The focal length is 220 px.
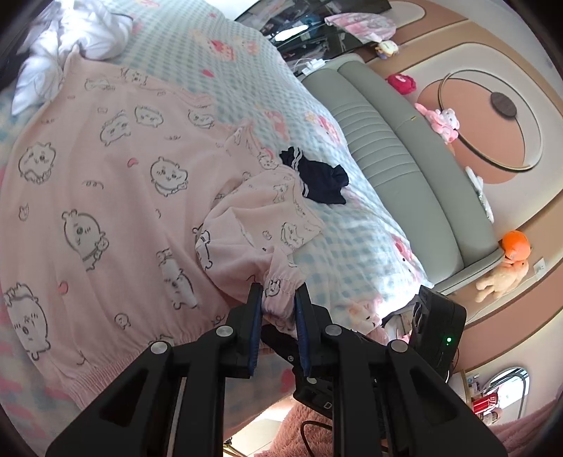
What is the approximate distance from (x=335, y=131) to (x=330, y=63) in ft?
2.763

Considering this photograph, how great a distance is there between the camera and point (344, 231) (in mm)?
446

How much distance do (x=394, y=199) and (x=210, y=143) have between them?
784mm

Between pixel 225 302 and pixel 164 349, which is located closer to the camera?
pixel 164 349

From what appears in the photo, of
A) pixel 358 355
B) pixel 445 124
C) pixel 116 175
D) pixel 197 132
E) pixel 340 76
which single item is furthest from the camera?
pixel 340 76

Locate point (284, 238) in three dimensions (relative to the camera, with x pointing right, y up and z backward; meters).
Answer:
(0.010, -0.007, -0.270)

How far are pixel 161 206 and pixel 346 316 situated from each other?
0.293 meters

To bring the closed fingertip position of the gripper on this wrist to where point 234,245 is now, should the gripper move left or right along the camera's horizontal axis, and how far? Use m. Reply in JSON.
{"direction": "left", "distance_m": 0.031}

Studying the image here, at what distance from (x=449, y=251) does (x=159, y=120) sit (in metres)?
0.974

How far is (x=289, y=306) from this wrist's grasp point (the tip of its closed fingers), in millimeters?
18

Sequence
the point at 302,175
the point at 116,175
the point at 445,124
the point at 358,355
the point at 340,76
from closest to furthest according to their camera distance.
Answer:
the point at 358,355 < the point at 116,175 < the point at 302,175 < the point at 445,124 < the point at 340,76

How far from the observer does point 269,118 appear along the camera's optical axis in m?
0.536

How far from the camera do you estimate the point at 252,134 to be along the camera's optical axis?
38.0cm

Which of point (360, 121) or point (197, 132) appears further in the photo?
point (360, 121)

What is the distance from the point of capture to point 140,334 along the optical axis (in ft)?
0.354

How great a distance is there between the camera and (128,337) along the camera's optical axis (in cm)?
10.1

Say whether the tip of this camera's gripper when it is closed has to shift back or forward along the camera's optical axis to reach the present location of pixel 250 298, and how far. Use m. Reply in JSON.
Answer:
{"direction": "back", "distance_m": 0.022}

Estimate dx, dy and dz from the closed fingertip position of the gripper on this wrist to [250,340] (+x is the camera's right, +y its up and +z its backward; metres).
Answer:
(-0.010, -0.007, 0.054)

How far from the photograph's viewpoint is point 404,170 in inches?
31.48

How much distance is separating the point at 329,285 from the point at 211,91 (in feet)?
1.319

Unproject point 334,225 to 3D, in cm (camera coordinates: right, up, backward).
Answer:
(12.1, 1.6, -44.0)

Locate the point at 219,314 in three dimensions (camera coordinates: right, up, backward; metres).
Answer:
(-0.045, -0.064, -0.159)

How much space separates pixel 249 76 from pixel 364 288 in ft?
2.298

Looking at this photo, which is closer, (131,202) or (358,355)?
(358,355)

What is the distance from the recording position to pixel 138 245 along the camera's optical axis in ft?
0.420

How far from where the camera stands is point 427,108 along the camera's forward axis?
0.869 m

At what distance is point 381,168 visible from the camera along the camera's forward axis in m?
0.836
